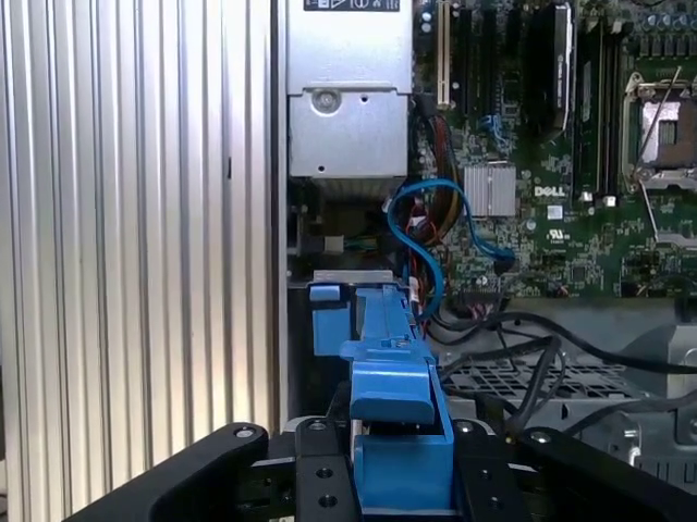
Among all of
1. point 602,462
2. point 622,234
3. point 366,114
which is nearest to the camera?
point 602,462

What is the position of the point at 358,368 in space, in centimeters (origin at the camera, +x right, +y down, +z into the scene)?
(0.3, 2.7, 11.4)

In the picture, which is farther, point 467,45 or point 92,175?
point 92,175

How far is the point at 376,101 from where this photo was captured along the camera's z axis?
0.740ft

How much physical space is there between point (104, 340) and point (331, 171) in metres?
0.302

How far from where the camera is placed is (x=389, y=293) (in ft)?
0.740

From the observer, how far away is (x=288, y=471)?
0.342 ft

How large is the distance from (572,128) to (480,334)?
195mm

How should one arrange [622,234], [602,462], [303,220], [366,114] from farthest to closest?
1. [622,234]
2. [303,220]
3. [366,114]
4. [602,462]

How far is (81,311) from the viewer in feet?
1.299

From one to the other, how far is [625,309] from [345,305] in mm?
295

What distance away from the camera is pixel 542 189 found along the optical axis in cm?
37.0

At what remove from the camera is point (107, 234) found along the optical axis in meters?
0.390

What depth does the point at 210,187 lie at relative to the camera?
39.2 cm

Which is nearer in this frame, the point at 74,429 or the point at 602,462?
the point at 602,462

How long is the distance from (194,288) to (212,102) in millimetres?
170

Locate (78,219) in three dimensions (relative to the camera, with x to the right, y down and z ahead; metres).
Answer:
(-0.245, -0.044, 0.390)

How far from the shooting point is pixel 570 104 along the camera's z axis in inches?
11.83

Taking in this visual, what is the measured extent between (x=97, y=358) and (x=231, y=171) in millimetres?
213

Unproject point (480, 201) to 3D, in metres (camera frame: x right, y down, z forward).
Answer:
(0.113, -0.055, 0.365)

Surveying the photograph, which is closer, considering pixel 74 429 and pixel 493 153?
pixel 493 153

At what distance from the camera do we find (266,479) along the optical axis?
105mm

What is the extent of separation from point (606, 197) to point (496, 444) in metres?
0.322
